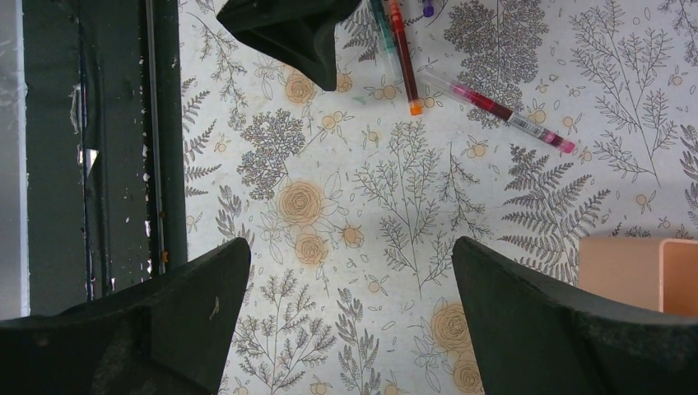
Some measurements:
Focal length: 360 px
How far apart are the jaw tips and the red-brown pen at pixel (413, 86)? Roughly is fine. Reply in plain English. Measured at the fingertips, my distance to the red-brown pen at pixel (413, 86) is 21 centimetres.
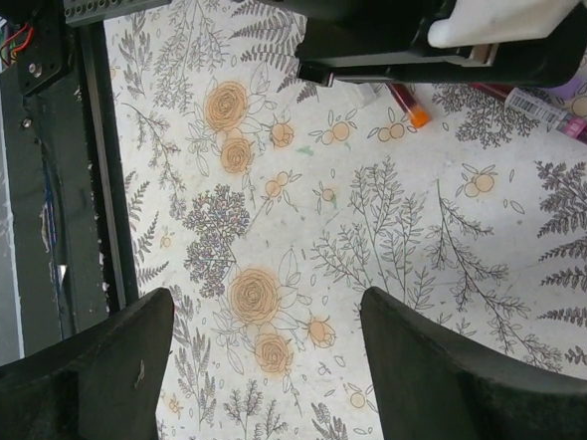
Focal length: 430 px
How far apart are the jaw tips and the orange-capped pen at pixel (406, 102)? Roughly is fine. Reply in plain English. Measured at the fingertips, my distance to the orange-capped pen at pixel (406, 102) is 17 centimetres.
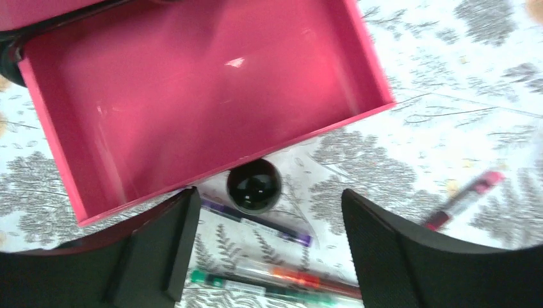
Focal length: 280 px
How far apart are the jaw tips and the pink pen at pixel (457, 205)? Roughly is fine. Reply in plain English. Measured at the fingertips, my distance to the pink pen at pixel (457, 205) is 18 centimetres.
